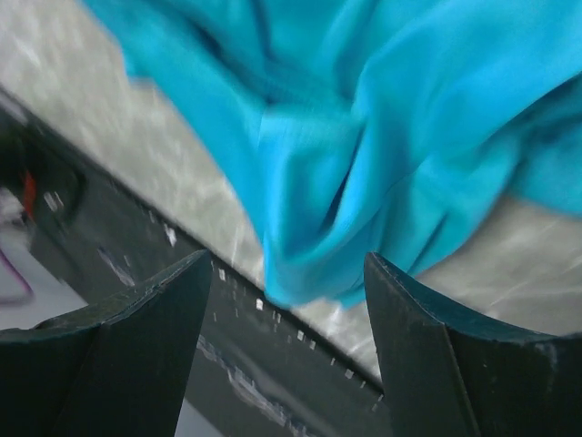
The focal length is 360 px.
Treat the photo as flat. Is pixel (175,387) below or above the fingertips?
below
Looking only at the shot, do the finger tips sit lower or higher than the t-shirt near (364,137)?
lower
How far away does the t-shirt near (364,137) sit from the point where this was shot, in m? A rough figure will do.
0.17 meters
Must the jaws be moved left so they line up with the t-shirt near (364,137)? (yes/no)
no
